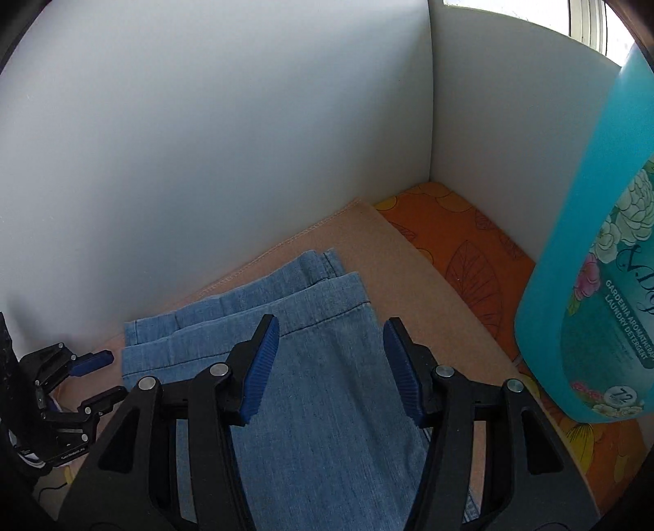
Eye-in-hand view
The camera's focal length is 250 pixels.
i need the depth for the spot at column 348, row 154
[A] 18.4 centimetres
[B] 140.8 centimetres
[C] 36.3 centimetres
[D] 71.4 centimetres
A
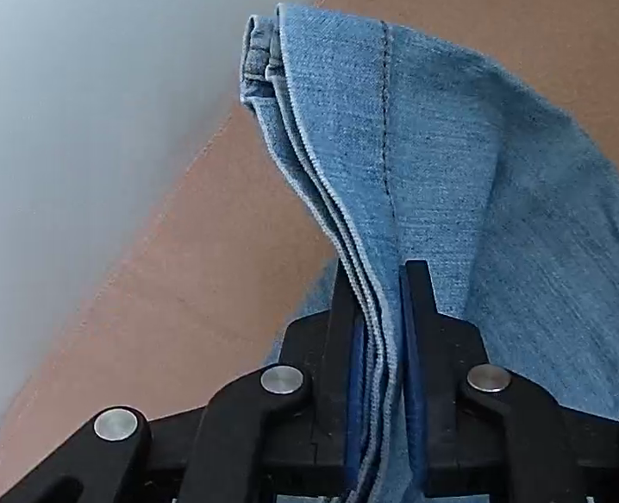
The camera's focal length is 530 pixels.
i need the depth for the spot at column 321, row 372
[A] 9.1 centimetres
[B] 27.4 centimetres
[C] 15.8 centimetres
A
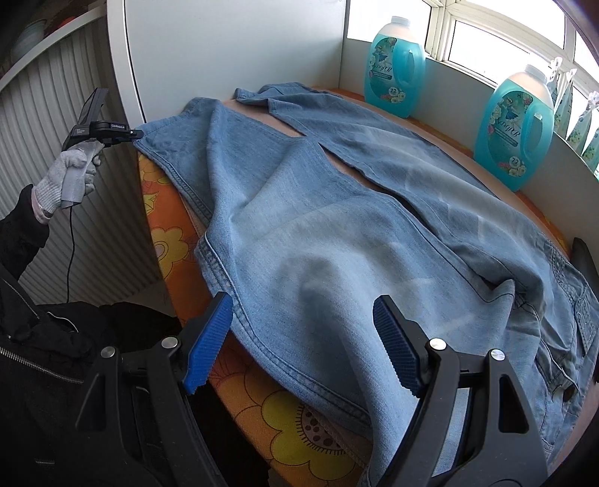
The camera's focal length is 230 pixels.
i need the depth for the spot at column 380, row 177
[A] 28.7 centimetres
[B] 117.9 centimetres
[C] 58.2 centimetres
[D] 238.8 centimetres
A
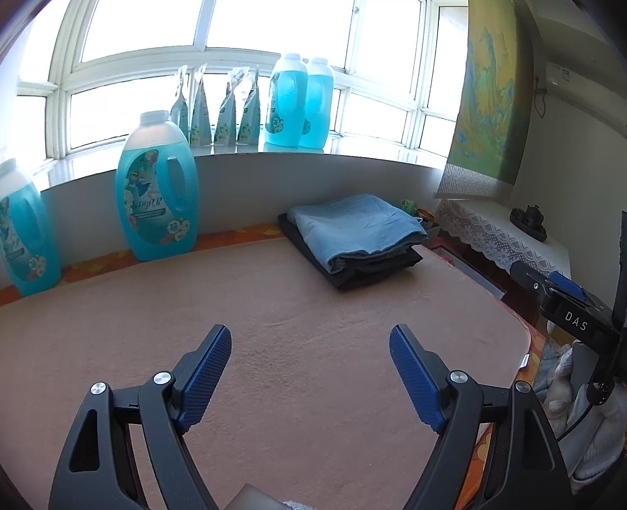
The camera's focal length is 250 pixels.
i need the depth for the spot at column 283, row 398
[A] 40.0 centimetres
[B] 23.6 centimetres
B
